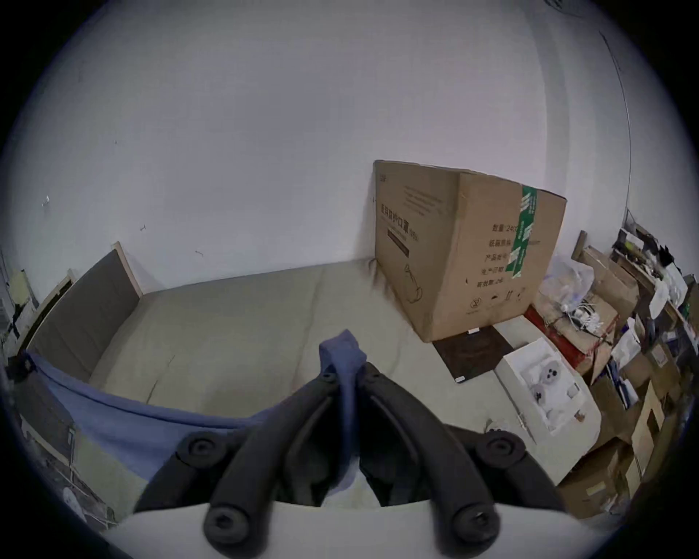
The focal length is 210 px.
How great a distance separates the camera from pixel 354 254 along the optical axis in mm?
1070

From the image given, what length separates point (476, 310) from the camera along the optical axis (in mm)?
564

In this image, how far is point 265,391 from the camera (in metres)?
0.47

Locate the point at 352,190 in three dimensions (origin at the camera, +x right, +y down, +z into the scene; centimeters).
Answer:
(1.5, -40.7, 89.0)

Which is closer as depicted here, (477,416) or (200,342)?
(477,416)

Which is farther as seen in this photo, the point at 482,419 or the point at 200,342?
the point at 200,342

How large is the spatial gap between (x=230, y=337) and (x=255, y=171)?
2.232 feet

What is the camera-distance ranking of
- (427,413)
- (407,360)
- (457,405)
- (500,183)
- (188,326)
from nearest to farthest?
1. (427,413)
2. (500,183)
3. (457,405)
4. (407,360)
5. (188,326)

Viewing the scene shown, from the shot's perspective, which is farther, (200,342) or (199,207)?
(199,207)

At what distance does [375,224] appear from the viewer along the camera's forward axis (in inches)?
39.45

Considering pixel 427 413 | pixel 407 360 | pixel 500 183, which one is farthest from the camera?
pixel 407 360

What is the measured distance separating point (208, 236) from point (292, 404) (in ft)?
3.48

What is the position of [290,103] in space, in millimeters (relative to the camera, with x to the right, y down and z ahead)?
(-240, -723, 620)

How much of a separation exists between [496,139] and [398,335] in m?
1.18

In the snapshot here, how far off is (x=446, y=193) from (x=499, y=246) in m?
0.21

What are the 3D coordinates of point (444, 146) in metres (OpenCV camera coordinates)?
(0.469, -0.657, 0.811)

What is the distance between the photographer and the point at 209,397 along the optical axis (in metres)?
0.43

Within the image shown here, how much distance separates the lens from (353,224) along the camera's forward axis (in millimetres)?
981

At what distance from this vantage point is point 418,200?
21.36 inches

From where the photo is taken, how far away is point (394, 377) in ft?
1.66

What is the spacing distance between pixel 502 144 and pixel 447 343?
1.16 m

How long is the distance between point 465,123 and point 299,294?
1165 millimetres

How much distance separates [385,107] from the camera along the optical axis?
68.3 centimetres
